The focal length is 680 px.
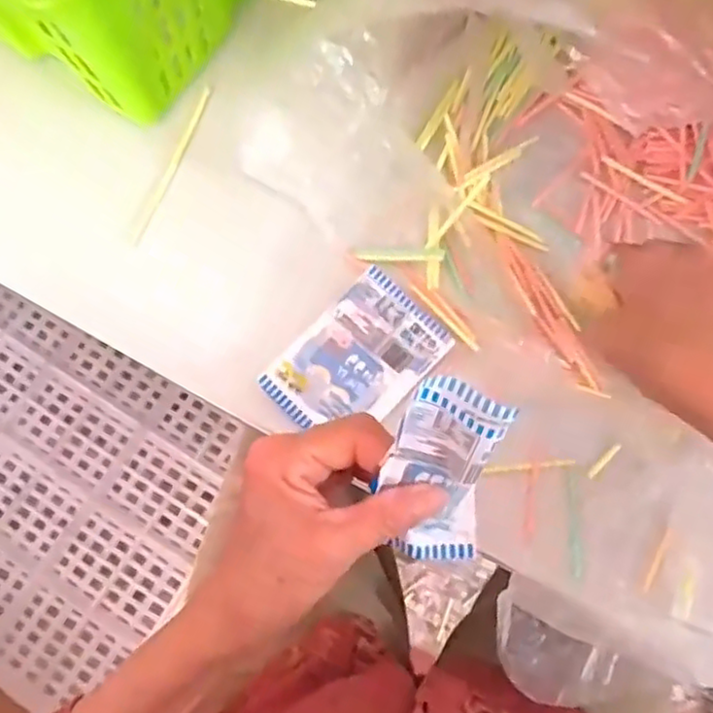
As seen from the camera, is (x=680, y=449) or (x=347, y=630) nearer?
(x=680, y=449)

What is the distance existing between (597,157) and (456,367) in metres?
0.175

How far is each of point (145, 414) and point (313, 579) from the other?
53.2cm

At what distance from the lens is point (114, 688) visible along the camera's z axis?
1.010 feet

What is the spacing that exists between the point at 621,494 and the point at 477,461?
0.165 meters

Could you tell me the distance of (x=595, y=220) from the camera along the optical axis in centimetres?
44.1

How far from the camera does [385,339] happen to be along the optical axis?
0.425 meters

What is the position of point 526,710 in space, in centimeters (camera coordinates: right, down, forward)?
(11.9, 24.7, 47.2)

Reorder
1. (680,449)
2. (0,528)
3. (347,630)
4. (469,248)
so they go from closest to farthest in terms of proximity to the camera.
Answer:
(680,449), (469,248), (347,630), (0,528)

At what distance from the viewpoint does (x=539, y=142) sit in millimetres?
456

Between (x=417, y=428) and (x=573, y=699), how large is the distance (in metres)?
0.193

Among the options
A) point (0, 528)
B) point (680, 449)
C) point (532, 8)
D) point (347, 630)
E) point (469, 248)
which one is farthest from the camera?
point (0, 528)

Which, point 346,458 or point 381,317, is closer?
point 346,458

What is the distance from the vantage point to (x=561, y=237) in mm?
440

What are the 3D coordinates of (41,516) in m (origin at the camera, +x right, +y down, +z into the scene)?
(-0.346, 0.176, 0.744)

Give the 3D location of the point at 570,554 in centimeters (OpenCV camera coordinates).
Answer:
(12.4, 11.4, 39.1)

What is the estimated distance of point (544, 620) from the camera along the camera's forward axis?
1.243ft

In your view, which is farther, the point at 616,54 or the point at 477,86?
the point at 477,86

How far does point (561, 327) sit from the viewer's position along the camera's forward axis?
0.419 m

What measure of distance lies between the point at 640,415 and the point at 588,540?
8.1 centimetres

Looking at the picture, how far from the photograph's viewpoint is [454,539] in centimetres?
32.4

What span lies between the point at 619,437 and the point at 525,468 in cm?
6.1

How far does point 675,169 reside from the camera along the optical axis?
439mm
